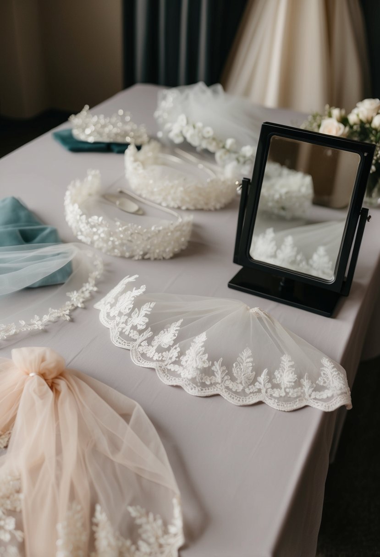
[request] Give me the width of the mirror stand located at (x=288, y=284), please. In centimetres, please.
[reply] That'd be about 16.0 centimetres.
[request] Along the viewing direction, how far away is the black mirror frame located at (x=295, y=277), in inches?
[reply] Roughly 40.3 inches.
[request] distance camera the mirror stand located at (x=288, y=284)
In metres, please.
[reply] Around 1.048 metres.
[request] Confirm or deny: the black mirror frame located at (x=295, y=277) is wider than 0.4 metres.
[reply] No.
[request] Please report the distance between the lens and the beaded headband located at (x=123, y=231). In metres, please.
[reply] 1.073 metres or so.
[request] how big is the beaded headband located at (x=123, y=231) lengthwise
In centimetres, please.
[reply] close to 17.4 centimetres
